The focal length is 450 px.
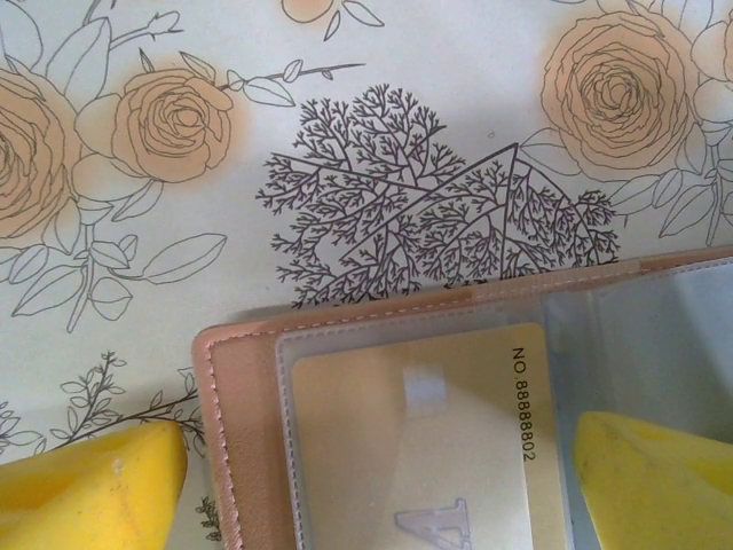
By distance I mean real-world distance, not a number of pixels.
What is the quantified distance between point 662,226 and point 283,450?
10.5 cm

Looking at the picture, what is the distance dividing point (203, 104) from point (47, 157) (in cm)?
3.7

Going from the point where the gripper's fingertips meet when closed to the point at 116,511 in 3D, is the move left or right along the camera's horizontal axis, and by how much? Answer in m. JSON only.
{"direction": "left", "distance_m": 0.043}

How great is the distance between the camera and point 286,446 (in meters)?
0.098

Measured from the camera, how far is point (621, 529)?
0.255ft

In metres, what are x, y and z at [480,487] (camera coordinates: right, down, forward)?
(0.024, 0.047, 0.098)

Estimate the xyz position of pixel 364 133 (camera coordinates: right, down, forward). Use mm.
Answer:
(-1, -33, 104)

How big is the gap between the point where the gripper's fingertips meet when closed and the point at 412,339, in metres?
0.022

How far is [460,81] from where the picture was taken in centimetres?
10.5

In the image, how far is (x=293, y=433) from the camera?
3.86 inches

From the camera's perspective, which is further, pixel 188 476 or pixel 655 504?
pixel 188 476

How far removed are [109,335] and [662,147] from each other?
0.456 ft

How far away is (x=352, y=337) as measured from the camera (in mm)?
98

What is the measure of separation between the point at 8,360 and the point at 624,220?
14.8 cm

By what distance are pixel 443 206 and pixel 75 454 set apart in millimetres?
88

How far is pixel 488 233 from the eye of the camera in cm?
10.6

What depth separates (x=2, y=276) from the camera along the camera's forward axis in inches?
3.91

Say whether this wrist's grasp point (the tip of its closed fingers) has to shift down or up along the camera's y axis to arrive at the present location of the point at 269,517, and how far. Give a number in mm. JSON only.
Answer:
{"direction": "down", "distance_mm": 20}

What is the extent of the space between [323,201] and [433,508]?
73 millimetres

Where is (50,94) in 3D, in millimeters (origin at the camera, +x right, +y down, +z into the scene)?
(-72, -41, 99)

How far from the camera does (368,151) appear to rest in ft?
0.341

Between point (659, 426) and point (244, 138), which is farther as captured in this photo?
point (244, 138)

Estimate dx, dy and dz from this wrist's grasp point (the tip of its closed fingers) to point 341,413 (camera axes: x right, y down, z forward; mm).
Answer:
(-8, -5, 3)

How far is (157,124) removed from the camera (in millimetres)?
101
